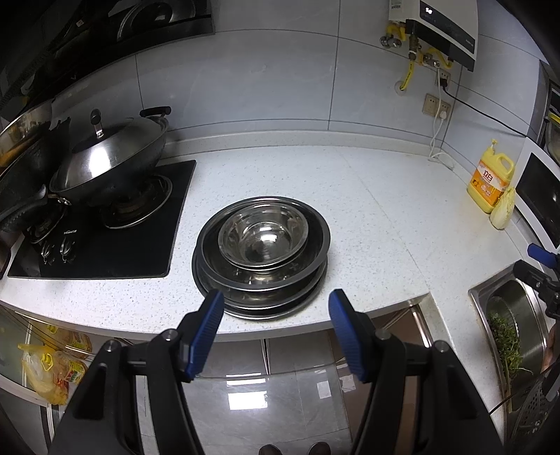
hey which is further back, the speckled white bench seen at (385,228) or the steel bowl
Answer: the speckled white bench
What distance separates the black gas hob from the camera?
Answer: 35.0 cm
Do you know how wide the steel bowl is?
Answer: 12.7 cm
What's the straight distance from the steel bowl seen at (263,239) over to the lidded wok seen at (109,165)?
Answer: 30.1 cm
